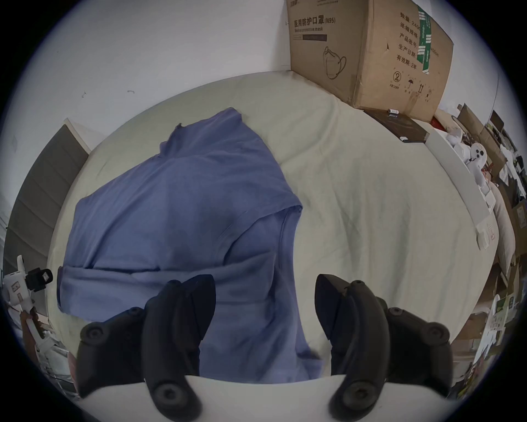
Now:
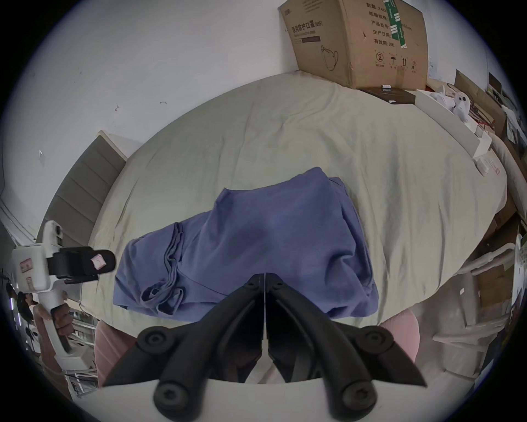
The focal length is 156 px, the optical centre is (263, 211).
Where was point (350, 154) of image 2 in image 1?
[344, 248]
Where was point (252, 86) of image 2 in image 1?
[231, 83]
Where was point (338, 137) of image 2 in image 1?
[332, 205]
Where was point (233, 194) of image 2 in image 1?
hidden
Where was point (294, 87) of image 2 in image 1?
[281, 93]
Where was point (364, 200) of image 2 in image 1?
hidden
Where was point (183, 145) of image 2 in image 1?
[131, 161]
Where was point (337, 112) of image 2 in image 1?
[335, 149]
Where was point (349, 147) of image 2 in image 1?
[346, 232]
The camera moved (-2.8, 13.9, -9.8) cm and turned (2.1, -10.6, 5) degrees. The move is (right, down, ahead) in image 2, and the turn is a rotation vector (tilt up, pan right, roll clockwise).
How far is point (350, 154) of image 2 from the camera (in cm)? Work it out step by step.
Match in image 1: (344, 248)
Lens distortion: too large to triangulate
Depth: about 23.8 cm
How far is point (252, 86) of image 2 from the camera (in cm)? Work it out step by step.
Match in image 1: (231, 83)
Lens distortion: too large to triangulate
Depth: about 68.3 cm
